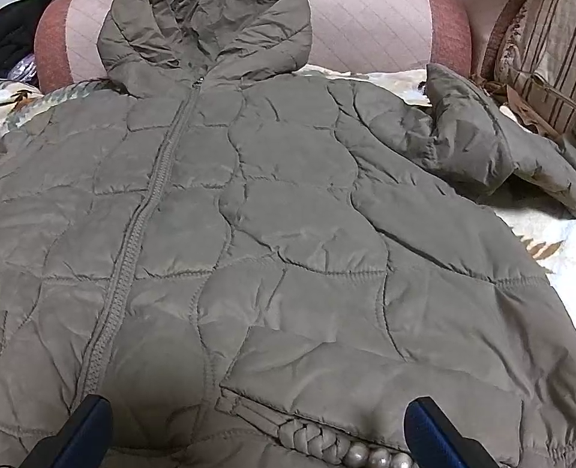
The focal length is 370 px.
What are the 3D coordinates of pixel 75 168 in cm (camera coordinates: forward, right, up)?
(27.6, -17.8, 6.2)

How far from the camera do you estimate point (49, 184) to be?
266 millimetres

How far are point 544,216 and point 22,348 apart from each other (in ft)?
1.454

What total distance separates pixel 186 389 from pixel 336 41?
581 millimetres

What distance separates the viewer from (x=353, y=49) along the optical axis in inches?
22.15

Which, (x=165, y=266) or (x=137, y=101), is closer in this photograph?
(x=165, y=266)

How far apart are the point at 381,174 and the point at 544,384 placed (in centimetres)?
18.9

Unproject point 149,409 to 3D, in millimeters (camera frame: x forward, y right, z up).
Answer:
(137, -59, -74)

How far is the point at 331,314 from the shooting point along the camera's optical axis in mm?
178

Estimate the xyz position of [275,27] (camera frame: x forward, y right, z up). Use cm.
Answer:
(43.5, -1.2, 27.6)

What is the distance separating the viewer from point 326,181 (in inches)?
10.49

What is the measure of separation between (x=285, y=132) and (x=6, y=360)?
0.277 metres

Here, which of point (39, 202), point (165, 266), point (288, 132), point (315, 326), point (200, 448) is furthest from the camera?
point (288, 132)

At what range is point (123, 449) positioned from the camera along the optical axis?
0.402ft

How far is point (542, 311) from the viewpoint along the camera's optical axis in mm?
165

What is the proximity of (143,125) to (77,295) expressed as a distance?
213 millimetres

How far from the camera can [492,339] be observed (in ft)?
0.537

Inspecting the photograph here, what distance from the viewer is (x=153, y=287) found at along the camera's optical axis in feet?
0.624

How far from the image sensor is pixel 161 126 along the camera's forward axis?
0.338m

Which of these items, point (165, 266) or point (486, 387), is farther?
point (165, 266)

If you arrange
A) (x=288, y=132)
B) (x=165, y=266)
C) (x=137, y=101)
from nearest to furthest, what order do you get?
(x=165, y=266), (x=288, y=132), (x=137, y=101)

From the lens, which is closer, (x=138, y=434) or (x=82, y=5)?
(x=138, y=434)

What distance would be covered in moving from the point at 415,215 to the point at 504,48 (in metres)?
0.531
